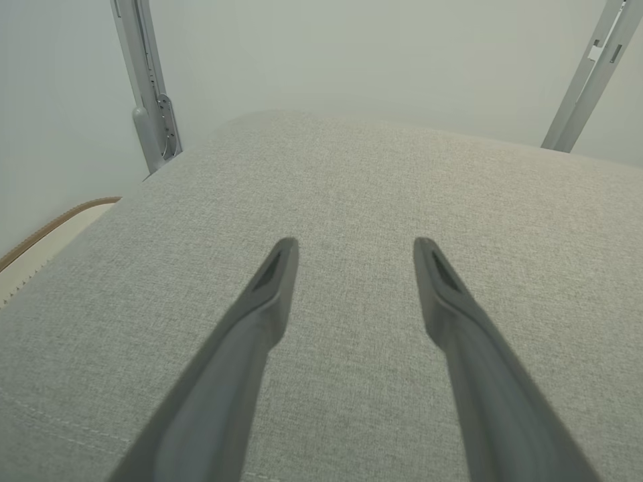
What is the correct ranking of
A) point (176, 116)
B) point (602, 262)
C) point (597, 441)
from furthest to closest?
point (176, 116) > point (602, 262) > point (597, 441)

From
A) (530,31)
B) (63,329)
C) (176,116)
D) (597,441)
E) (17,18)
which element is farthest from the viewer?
(176,116)

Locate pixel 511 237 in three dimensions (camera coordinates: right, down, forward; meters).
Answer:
(0.167, -0.003, 0.274)

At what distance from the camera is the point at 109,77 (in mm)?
662

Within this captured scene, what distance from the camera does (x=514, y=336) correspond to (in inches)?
8.22

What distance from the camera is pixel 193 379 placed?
6.6 centimetres

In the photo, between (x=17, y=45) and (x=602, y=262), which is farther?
(x=17, y=45)

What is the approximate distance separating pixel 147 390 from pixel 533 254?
295 millimetres

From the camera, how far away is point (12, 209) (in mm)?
505

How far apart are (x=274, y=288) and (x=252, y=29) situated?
2.660 feet

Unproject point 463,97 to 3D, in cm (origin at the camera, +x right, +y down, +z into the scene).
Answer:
(32.1, -32.5, 70.0)

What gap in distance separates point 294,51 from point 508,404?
82.0cm

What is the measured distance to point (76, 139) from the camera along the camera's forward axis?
0.607 meters

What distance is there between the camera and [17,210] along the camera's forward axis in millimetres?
515

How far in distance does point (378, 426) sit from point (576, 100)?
0.813 metres

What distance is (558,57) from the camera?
60.7 centimetres

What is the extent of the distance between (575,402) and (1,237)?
2.317 ft

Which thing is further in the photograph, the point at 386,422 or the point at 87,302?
the point at 87,302

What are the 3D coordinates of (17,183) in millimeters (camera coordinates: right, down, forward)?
(-464, -89, 508)

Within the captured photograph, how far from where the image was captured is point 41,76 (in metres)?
0.517

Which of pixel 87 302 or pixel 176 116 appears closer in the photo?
pixel 87 302

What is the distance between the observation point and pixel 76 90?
1.931 ft

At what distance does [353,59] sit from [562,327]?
68.7cm
